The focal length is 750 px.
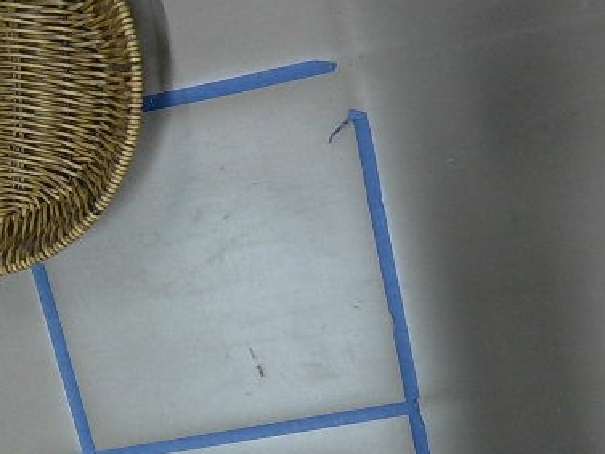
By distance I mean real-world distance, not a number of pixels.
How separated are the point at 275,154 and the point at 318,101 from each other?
4.4 centimetres

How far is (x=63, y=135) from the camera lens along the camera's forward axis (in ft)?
1.629

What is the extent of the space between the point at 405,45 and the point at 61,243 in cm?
24.7

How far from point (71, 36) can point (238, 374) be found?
0.247 meters

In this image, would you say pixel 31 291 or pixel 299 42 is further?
pixel 31 291

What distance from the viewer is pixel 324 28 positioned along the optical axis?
0.471 metres

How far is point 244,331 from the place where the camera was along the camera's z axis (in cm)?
51.5

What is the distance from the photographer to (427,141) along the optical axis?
477mm

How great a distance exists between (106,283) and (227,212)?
0.324 feet

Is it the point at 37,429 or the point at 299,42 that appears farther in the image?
the point at 37,429

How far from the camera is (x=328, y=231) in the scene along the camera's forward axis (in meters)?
0.495

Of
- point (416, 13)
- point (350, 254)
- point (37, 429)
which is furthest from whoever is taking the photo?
point (37, 429)

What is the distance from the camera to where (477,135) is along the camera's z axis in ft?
1.550

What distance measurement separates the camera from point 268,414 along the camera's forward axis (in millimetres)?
524

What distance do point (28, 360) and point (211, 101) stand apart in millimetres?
226

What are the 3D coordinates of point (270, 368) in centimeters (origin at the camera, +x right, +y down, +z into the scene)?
(-2.2, 9.8, 51.8)

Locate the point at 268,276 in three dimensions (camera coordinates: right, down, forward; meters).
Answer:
(-0.023, 0.034, 0.506)

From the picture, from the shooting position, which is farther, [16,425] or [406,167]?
[16,425]

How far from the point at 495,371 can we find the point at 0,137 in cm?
36.2

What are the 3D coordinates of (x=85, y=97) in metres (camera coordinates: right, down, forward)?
(-0.138, -0.083, 0.491)

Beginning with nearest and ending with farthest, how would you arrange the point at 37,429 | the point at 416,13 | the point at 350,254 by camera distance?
the point at 416,13 < the point at 350,254 < the point at 37,429

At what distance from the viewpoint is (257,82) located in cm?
48.2

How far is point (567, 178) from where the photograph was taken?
0.470m
